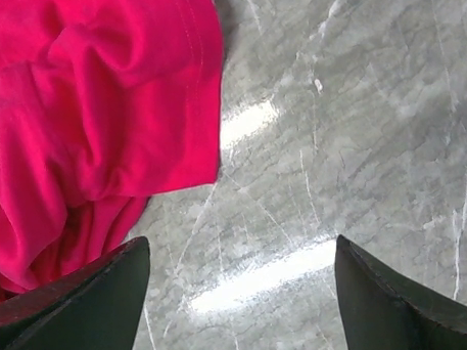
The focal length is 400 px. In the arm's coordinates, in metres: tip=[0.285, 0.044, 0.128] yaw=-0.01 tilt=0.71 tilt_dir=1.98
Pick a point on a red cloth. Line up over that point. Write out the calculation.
Red cloth: pixel (93, 120)
Going straight down, the gripper lands at: (308, 184)
Error right in the picture ≈ -0.115 m
Error up in the picture ≈ 0.042 m
Picture right, in the arm's axes = (cos(yaw), sin(yaw)) = (cos(-0.01), sin(-0.01)) = (1.000, -0.010)
Picture up, in the arm's axes = (-sin(yaw), cos(yaw)) = (0.010, 1.000)
Move = error right · picture right + error up · picture up = -0.115 · (1.000, -0.010) + 0.042 · (0.010, 1.000) = (-0.115, 0.043) m
Target = tip + move = (0.285, 0.044) + (-0.115, 0.043) = (0.170, 0.087) m
Distance to move = √((-0.115)² + 0.043²) = 0.123 m
Lined up before moving (within 0.02 m)? 0.123 ≥ 0.02, so no
